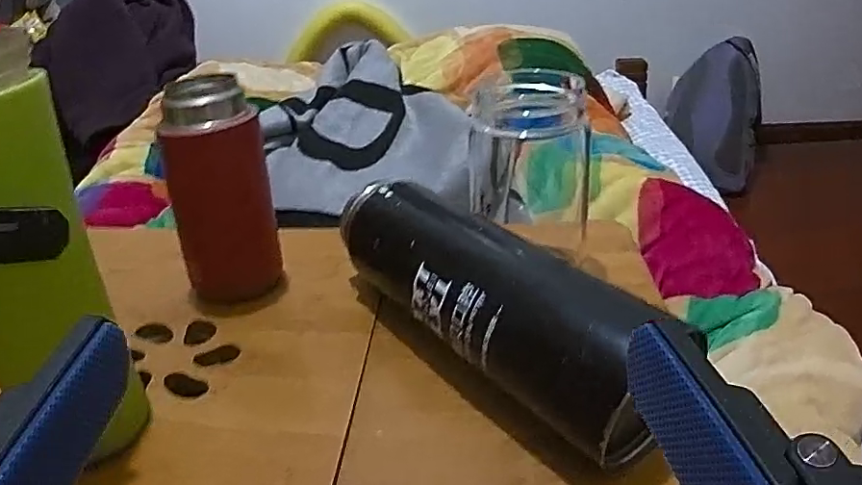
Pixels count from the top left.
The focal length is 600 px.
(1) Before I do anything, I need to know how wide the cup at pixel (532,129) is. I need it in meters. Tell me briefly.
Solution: About 0.066 meters.
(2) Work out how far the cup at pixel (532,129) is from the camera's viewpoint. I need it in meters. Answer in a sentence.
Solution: It's about 0.298 meters away.
